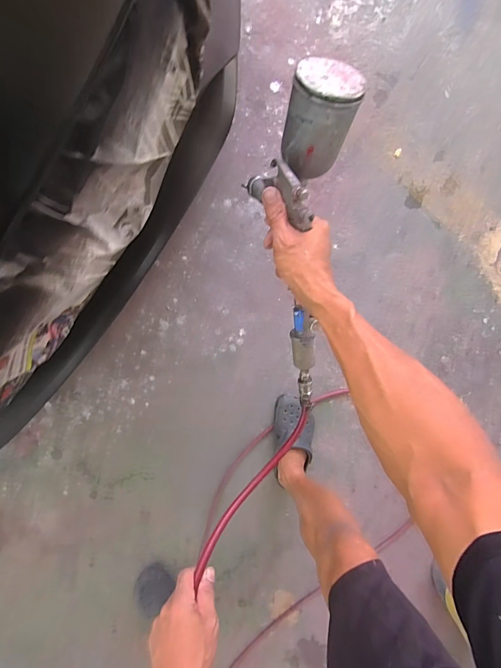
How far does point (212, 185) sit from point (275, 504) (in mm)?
933

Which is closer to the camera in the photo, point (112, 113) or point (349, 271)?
point (112, 113)

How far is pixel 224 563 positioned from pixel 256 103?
1332mm

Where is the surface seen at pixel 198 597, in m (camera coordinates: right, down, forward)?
(-0.070, 0.359, 0.447)

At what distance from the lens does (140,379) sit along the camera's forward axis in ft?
2.988

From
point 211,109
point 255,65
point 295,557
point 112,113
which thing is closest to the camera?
point 112,113

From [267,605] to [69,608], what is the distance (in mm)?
641

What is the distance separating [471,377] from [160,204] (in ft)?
3.118

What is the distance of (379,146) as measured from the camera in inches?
33.72

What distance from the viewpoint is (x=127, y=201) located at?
0.398 m

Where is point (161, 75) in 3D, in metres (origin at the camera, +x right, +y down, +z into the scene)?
(-0.089, -0.258, 0.327)

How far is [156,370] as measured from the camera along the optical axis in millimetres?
909

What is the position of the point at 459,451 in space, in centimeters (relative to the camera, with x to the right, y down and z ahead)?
(16.0, 9.1, 25.2)

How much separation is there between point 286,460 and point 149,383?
1.401ft

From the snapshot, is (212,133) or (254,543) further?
(254,543)

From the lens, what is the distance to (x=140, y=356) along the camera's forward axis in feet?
2.953

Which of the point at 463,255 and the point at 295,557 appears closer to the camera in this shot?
the point at 463,255

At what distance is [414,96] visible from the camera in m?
0.849

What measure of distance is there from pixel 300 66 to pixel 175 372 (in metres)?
0.734

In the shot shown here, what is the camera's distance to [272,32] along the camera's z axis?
81.6 cm

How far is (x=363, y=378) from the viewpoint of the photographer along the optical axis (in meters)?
0.319

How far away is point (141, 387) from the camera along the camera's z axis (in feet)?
2.993

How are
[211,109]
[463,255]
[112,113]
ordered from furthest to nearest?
[463,255], [211,109], [112,113]
